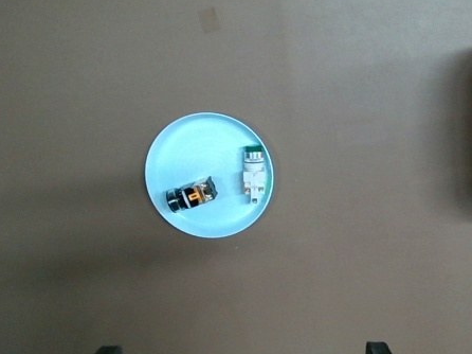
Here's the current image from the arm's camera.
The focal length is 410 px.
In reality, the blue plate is 18.5cm wide.
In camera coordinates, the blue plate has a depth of 59.3cm.
